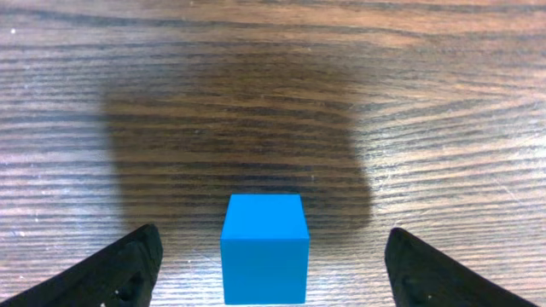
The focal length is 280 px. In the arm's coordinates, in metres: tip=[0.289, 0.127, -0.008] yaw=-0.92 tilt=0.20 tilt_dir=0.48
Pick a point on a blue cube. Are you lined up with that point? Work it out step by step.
Blue cube: pixel (265, 250)
Spot straight below the gripper: (272, 242)
Gap right in the picture ~ -0.003 m
Gap up in the picture ~ 0.008 m, ignoring height (the point only appears below the landing spot because of the viewpoint)
Picture right, in the arm's axes = (cos(yaw), sin(yaw)) = (cos(-0.92), sin(-0.92)) = (0.606, -0.796)
Picture up, in the arm's axes = (-sin(yaw), cos(yaw)) = (0.796, 0.606)
Move = gap right * picture right + gap up * picture up = -0.003 * (0.606, -0.796) + 0.008 * (0.796, 0.606) = (0.005, 0.007) m
New position = tip + move = (0.289, 0.127) + (0.005, 0.007) = (0.294, 0.134) m
Distance to move = sqrt(0.005**2 + 0.007**2) = 0.009 m
Lined up (within 0.02 m)? 0.009 < 0.02, so yes
